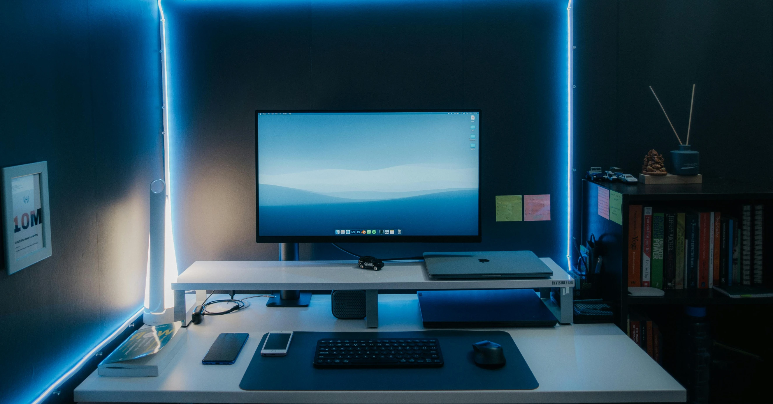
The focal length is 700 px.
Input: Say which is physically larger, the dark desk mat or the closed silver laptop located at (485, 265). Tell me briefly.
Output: The dark desk mat wins.
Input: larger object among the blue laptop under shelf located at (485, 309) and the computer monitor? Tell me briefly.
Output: The computer monitor is the bigger object.
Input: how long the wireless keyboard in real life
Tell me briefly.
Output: I'd put the wireless keyboard at 0.28 metres.
